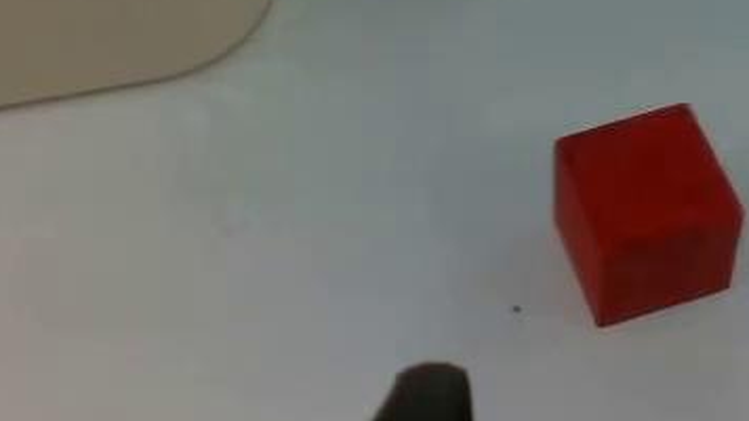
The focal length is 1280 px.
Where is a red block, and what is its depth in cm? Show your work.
Position in the image: (649, 215)
Opposite edges: (621, 122), (676, 304)
Size in pixels = √((676 − 621)² + (304 − 122)²) = 190 px
Actual size ≈ 6.4 cm
Depth = focal length × actual size / size in pixels = 1280 × 6.4 / 190 = 43.1 cm
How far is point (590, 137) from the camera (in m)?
0.416
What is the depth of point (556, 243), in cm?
45.2
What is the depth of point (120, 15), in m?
0.474
